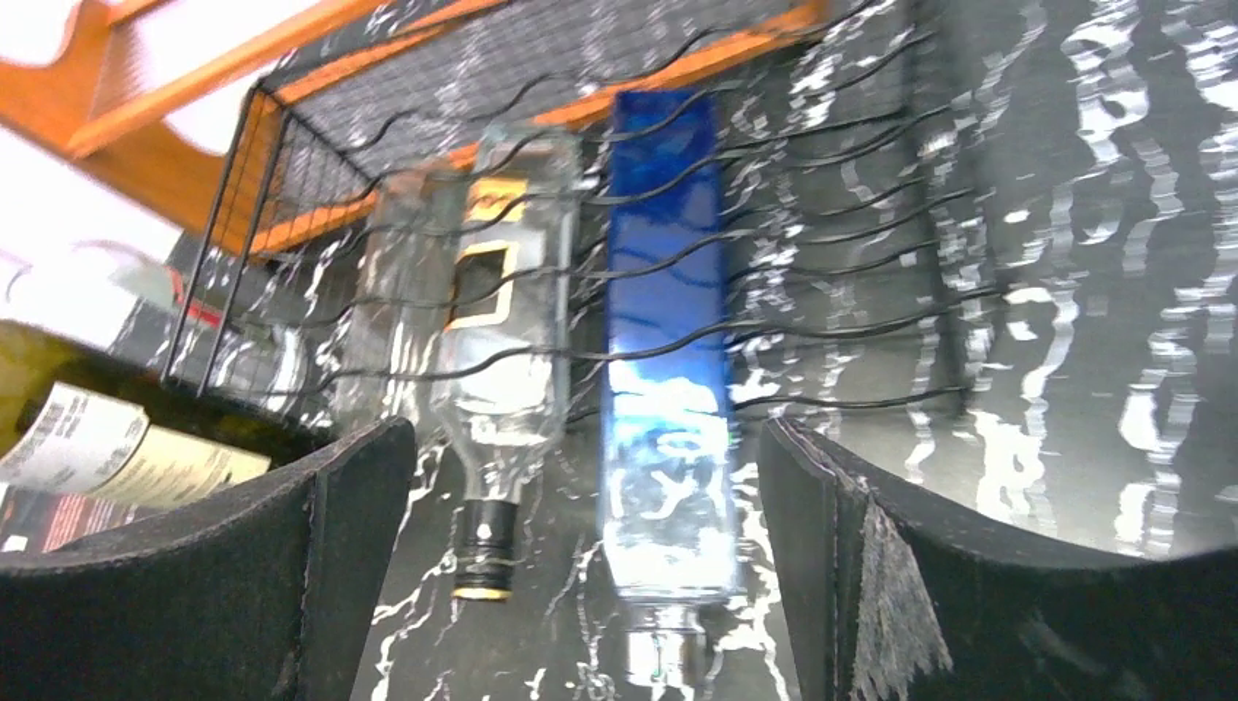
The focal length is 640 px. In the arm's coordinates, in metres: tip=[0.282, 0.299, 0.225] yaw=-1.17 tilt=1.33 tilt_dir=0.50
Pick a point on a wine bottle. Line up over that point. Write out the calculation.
Wine bottle: at (110, 437)
Going straight down, the gripper lands at: (720, 528)
Offset right in the picture ~ -0.280 m
Offset up in the picture ~ 0.048 m
Picture right, in the arm's axes = (cos(yaw), sin(yaw)) = (cos(-1.17), sin(-1.17)) = (0.390, -0.921)
Picture up, in the arm's axes = (-sin(yaw), cos(yaw)) = (0.921, 0.390)
Move = offset right * picture right + offset up * picture up = -0.280 * (0.390, -0.921) + 0.048 * (0.921, 0.390) = (-0.065, 0.277) m
Goal = tip + move = (0.282, 0.299) + (-0.065, 0.277) = (0.217, 0.576) m
Distance to move = sqrt((-0.065)**2 + 0.277**2) = 0.285 m
Lined up before moving (within 0.02 m)? 0.285 >= 0.02, so no
